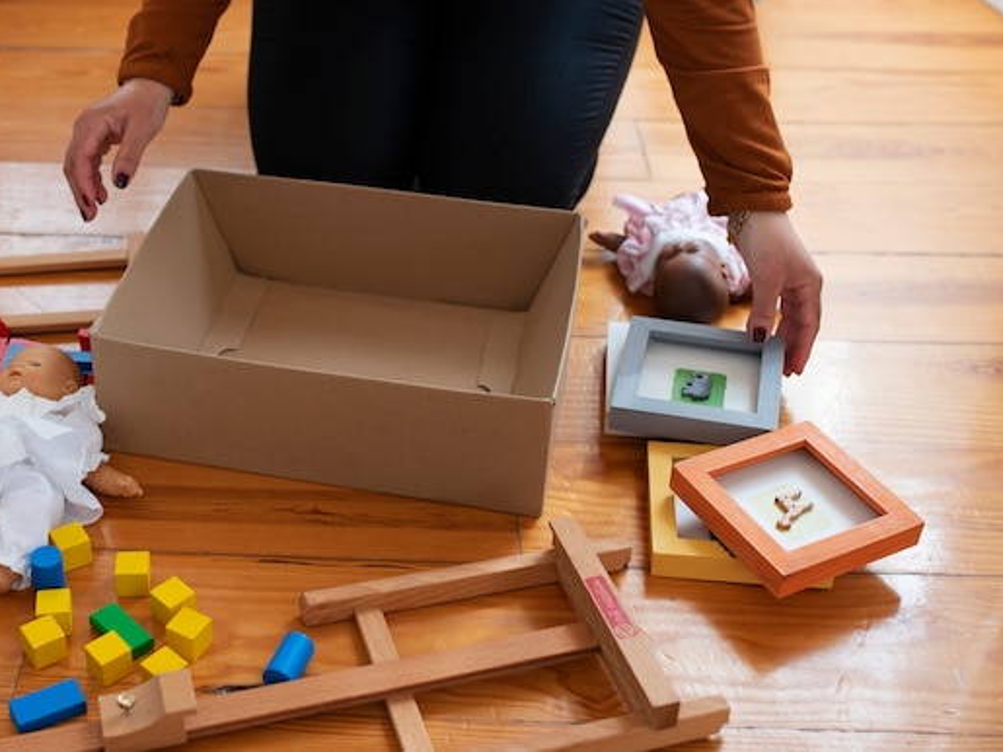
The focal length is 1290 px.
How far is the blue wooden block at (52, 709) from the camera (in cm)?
92.5
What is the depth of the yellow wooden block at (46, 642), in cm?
96.9
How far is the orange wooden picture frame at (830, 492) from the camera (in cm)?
106.1
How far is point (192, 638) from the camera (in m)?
0.981
